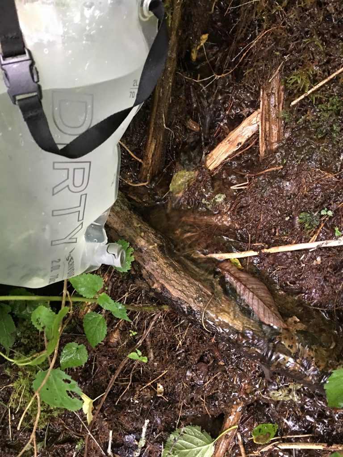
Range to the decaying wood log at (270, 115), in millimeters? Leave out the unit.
454
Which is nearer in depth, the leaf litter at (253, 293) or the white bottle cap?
white bottle cap
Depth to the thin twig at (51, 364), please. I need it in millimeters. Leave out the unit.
362
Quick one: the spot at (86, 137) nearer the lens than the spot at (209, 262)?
Yes
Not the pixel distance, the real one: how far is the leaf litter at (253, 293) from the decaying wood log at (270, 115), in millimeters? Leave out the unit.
203
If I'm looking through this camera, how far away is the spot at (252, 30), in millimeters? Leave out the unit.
447
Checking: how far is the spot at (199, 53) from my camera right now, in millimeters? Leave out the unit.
469
